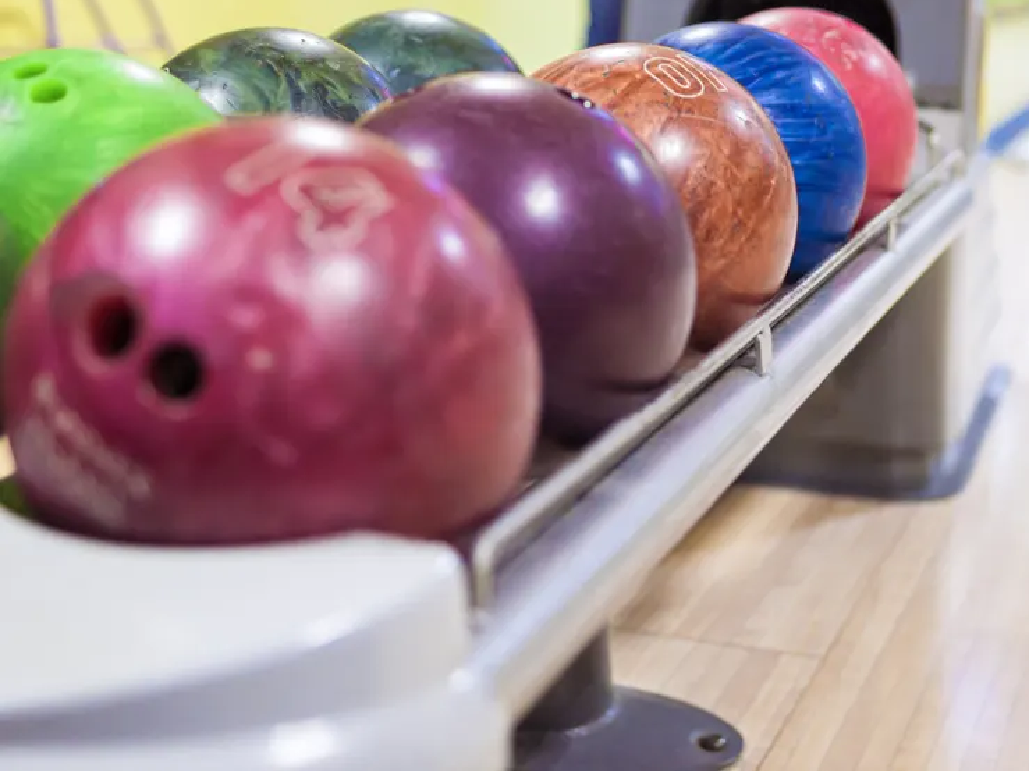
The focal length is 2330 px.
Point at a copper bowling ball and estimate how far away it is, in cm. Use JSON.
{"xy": [703, 169], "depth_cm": 171.4}
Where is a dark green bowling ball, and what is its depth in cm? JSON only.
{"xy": [279, 74], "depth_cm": 176.3}
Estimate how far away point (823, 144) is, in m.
1.947
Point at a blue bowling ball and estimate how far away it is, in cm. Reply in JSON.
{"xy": [797, 125], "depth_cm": 194.3}
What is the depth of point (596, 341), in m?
1.495
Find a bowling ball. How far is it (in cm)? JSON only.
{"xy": [566, 233], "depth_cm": 148.2}
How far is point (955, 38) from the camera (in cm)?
267.1
